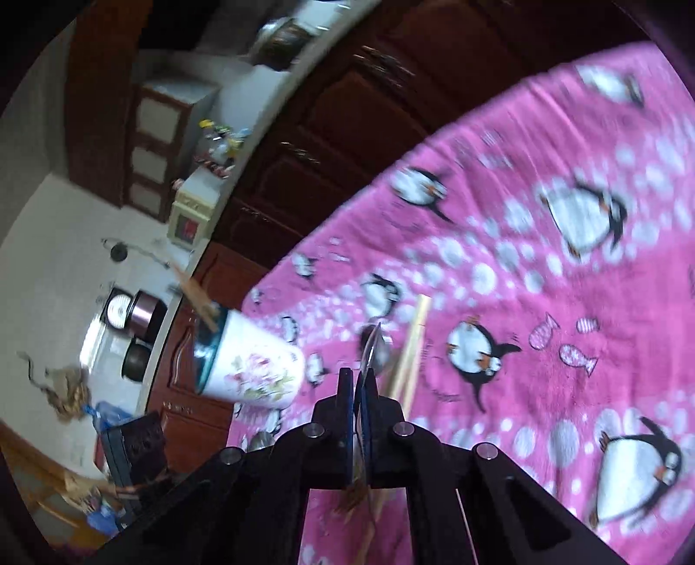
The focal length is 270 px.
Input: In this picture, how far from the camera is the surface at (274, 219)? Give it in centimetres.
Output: Roughly 111.6 centimetres.
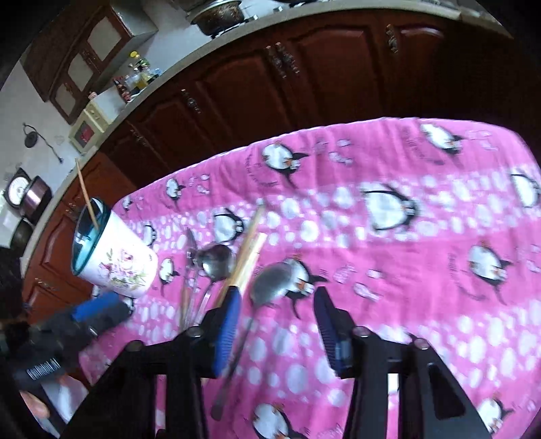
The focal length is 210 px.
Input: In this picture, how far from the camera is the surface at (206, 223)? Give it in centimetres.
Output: Roughly 28.1 centimetres.
